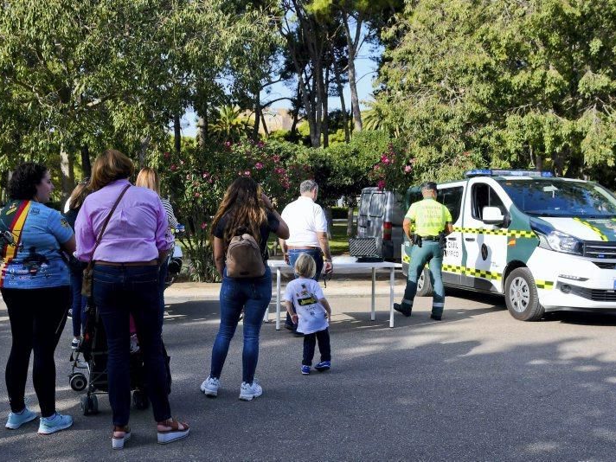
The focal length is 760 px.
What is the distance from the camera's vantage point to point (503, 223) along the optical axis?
10025 millimetres

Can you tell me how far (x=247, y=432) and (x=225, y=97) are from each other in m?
10.4

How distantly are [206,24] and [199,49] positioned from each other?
525mm

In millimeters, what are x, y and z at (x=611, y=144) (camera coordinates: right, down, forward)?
(6143, -1744, 15345)

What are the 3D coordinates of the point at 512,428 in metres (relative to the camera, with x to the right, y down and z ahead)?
(1.36, 1.32, 5.04)

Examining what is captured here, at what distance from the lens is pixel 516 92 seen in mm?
16552

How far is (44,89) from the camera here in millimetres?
13996

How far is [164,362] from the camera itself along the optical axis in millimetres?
5073

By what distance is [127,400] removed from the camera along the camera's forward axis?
186 inches

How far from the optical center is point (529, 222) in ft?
31.3

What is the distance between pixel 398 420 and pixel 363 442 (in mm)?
557

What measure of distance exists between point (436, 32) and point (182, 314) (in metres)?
11.4

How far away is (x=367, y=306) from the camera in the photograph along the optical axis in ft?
36.6

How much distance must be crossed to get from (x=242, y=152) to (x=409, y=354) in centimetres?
714

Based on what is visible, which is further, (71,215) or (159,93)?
(159,93)

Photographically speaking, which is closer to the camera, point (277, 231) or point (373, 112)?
point (277, 231)

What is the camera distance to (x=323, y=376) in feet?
21.7

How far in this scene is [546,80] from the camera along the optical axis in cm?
1564

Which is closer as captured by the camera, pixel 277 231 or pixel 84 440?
pixel 84 440

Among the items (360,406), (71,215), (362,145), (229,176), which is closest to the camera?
(360,406)

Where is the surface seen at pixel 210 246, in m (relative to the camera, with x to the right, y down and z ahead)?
(-1.76, 0.27, 13.69)

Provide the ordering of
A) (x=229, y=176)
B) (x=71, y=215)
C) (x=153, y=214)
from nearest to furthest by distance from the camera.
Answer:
(x=153, y=214) → (x=71, y=215) → (x=229, y=176)

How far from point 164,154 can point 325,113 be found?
2523 centimetres
